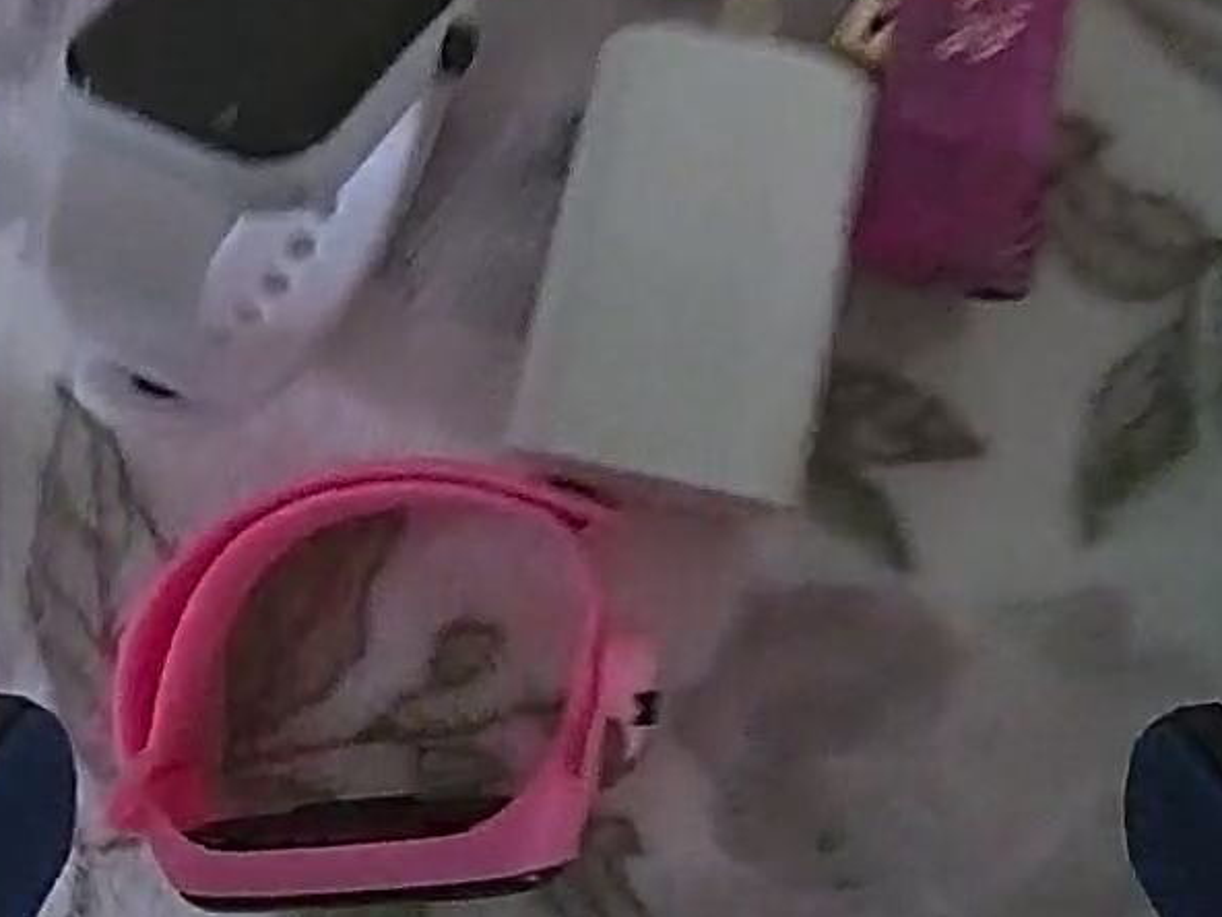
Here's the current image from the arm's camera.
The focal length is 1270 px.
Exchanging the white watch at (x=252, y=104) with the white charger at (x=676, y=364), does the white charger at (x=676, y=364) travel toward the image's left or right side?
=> left
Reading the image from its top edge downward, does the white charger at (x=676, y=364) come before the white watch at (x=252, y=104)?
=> no
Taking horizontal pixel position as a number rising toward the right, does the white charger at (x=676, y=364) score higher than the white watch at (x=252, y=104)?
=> yes
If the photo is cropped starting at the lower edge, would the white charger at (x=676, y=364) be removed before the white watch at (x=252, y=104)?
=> yes
